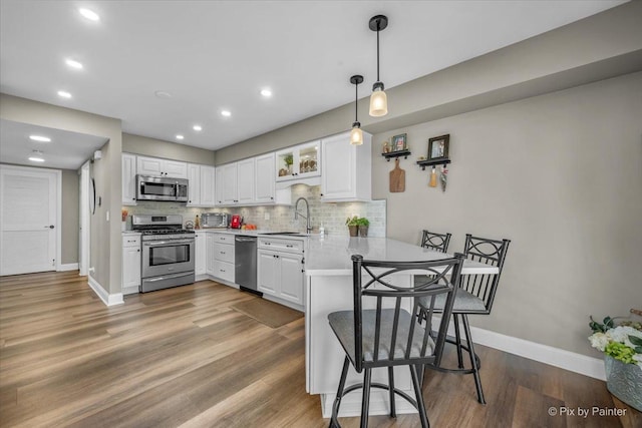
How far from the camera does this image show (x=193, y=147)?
16.8 ft

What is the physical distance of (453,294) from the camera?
1.08 metres

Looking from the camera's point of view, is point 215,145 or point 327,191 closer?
point 327,191

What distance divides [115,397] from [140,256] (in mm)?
2759

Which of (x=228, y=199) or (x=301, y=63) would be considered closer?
(x=301, y=63)

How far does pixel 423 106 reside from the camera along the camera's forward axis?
256 centimetres

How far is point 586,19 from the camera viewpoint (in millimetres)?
1790

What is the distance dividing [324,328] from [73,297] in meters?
4.33

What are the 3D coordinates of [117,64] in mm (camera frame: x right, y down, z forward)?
(-1762, -1296, 2359)

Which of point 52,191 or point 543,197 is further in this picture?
point 52,191

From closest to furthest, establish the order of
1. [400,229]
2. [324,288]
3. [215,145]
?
[324,288], [400,229], [215,145]

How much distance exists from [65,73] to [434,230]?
382 centimetres

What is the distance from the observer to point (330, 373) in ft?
5.17

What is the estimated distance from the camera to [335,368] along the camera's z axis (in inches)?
62.2

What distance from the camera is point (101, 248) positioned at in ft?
13.0

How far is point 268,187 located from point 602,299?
3.84 meters

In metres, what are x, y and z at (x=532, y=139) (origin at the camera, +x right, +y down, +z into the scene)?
(1.78, -0.63, 2.29)

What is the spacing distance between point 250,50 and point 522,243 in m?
2.78

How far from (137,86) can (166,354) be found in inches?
101

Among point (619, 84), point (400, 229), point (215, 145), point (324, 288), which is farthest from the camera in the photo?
point (215, 145)

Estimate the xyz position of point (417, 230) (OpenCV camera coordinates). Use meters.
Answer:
(1.05, 0.17, 2.96)

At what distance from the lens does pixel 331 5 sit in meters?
1.71

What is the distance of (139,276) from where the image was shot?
4.06m
